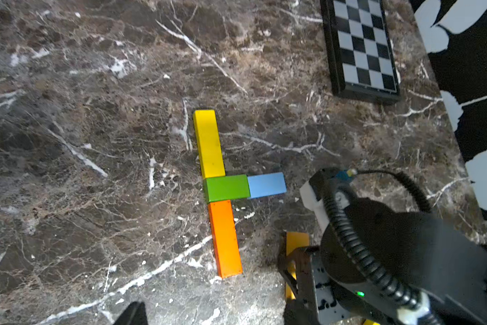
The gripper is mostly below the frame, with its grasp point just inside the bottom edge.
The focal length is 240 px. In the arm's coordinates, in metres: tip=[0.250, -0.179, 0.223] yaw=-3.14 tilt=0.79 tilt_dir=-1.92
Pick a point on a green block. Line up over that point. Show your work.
Green block: pixel (230, 187)
Where the gripper would land: (156, 266)
Error right in the picture ≈ 0.090 m
Error up in the picture ≈ 0.093 m
Picture right, in the arm's axes = (cos(yaw), sin(yaw)) = (cos(-3.14), sin(-3.14)) = (-1.000, -0.002)
Picture up, in the arm's axes = (-sin(yaw), cos(yaw)) = (0.002, -1.000)
Move = error right × picture right + error up × picture up = 0.090 × (-1.000, -0.002) + 0.093 × (0.002, -1.000) = (-0.090, -0.093) m
Target = tip + move = (0.250, -0.179) + (-0.090, -0.093) = (0.160, -0.272) m
Length of the move = √((-0.090)² + (-0.093)²) = 0.129 m
Already lined up (within 0.02 m)? 0.129 ≥ 0.02, so no
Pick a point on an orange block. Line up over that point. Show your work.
Orange block: pixel (228, 257)
Where the gripper would land: (156, 266)
Error right in the picture ≈ 0.087 m
Error up in the picture ≈ 0.008 m
Picture right, in the arm's axes = (cos(yaw), sin(yaw)) = (cos(-3.14), sin(-3.14)) = (-1.000, -0.002)
Picture up, in the arm's axes = (-sin(yaw), cos(yaw)) = (0.002, -1.000)
Move = error right × picture right + error up × picture up = 0.087 × (-1.000, -0.002) + 0.008 × (0.002, -1.000) = (-0.087, -0.008) m
Target = tip + move = (0.250, -0.179) + (-0.087, -0.008) = (0.163, -0.187) m
Length of the move = √((-0.087)² + (-0.008)²) = 0.087 m
Already lined up (within 0.02 m)? 0.087 ≥ 0.02, so no
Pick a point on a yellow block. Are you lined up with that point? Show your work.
Yellow block: pixel (204, 115)
Where the gripper would land: (156, 266)
Error right in the picture ≈ 0.053 m
Error up in the picture ≈ 0.186 m
Picture right, in the arm's axes = (cos(yaw), sin(yaw)) = (cos(-3.14), sin(-3.14)) = (-1.000, -0.002)
Picture up, in the arm's axes = (-sin(yaw), cos(yaw)) = (0.002, -1.000)
Move = error right × picture right + error up × picture up = 0.053 × (-1.000, -0.002) + 0.186 × (0.002, -1.000) = (-0.053, -0.186) m
Target = tip + move = (0.250, -0.179) + (-0.053, -0.186) = (0.197, -0.365) m
Length of the move = √((-0.053)² + (-0.186)²) = 0.193 m
Lined up (within 0.02 m)? 0.193 ≥ 0.02, so no
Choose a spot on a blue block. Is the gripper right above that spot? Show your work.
Blue block: pixel (267, 184)
Where the gripper would land: (156, 266)
Error right in the picture ≈ 0.149 m
Error up in the picture ≈ 0.101 m
Picture right, in the arm's axes = (cos(yaw), sin(yaw)) = (cos(-3.14), sin(-3.14)) = (-1.000, -0.002)
Picture up, in the arm's axes = (-sin(yaw), cos(yaw)) = (0.002, -1.000)
Move = error right × picture right + error up × picture up = 0.149 × (-1.000, -0.002) + 0.101 × (0.002, -1.000) = (-0.149, -0.101) m
Target = tip + move = (0.250, -0.179) + (-0.149, -0.101) = (0.101, -0.280) m
Length of the move = √((-0.149)² + (-0.101)²) = 0.180 m
Lined up (within 0.02 m)? 0.180 ≥ 0.02, so no
